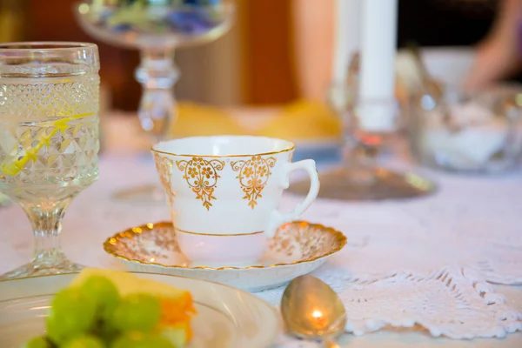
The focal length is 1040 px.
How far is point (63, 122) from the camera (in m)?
0.59
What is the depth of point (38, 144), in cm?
59.2
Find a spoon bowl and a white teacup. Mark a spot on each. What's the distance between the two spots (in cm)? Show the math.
Spoon bowl: pixel (312, 310), depth ≈ 52.4 cm
White teacup: pixel (229, 193), depth ≈ 59.7 cm
Offset across the image ≈ 7.3 cm
Depth offset = 59.7 - 52.4 = 7.3 cm
Straight-line distance = √(offset across the image² + depth offset²) = √(7.3² + 7.3²) = 10.3 cm
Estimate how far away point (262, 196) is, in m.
0.60
